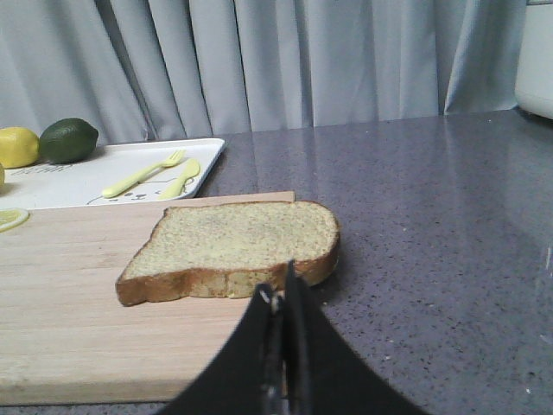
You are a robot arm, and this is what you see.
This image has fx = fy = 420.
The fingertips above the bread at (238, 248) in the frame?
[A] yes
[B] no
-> B
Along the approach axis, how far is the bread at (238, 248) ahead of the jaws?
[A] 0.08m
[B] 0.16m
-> B
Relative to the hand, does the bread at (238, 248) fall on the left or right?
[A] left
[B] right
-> A
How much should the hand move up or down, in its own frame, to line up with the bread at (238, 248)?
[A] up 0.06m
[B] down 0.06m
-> B
